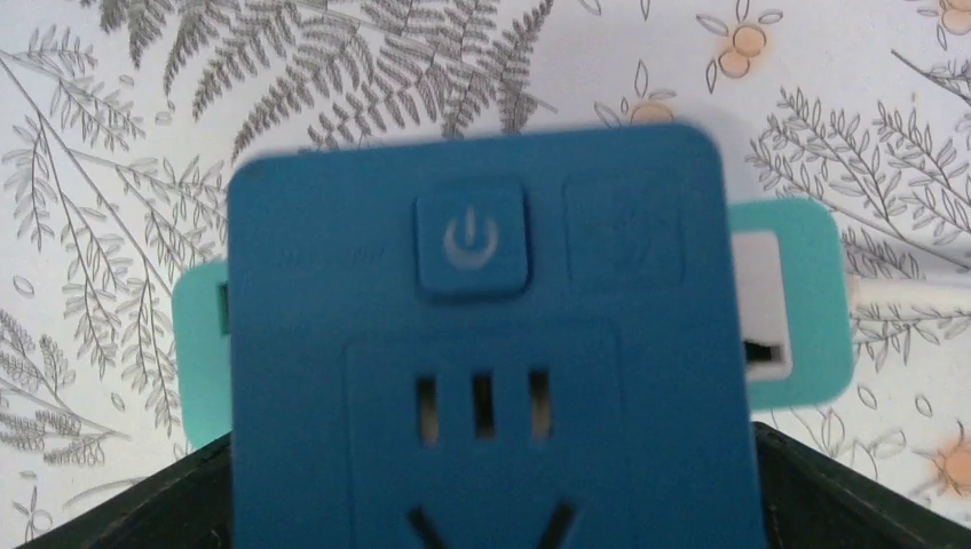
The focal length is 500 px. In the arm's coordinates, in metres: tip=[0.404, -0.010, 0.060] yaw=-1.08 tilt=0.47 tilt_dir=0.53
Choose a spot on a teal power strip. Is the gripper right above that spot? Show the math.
Teal power strip: at (806, 309)
Where the gripper would land: (497, 452)
Offset right in the image ≈ 0.070 m
Offset up in the image ≈ 0.026 m
Image right, in the arm's axes = (cos(yaw), sin(yaw)) = (cos(-1.08), sin(-1.08)) = (0.471, -0.882)
Image up, in the arm's axes = (-sin(yaw), cos(yaw)) = (0.882, 0.471)
Move = offset right × image right + offset up × image up = 0.070 × (0.471, -0.882) + 0.026 × (0.882, 0.471) = (0.056, -0.049) m
Goal = tip + move = (0.404, -0.010) + (0.056, -0.049) = (0.460, -0.059) m
Length of the move = √(0.056² + (-0.049)²) = 0.074 m
Lined up (within 0.02 m)? 0.074 ≥ 0.02, so no
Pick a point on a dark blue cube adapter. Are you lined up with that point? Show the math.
Dark blue cube adapter: at (481, 344)
Where the gripper would land: (497, 452)
Offset right in the image ≈ 0.000 m
Offset up in the image ≈ 0.025 m
Image right, in the arm's axes = (cos(yaw), sin(yaw)) = (cos(-1.08), sin(-1.08)) = (0.471, -0.882)
Image up, in the arm's axes = (-sin(yaw), cos(yaw)) = (0.882, 0.471)
Move = offset right × image right + offset up × image up = 0.000 × (0.471, -0.882) + 0.025 × (0.882, 0.471) = (0.022, 0.012) m
Goal = tip + move = (0.404, -0.010) + (0.022, 0.012) = (0.426, 0.002) m
Length of the move = √(0.022² + 0.012²) = 0.025 m
Lined up (within 0.02 m)? 0.025 ≥ 0.02, so no
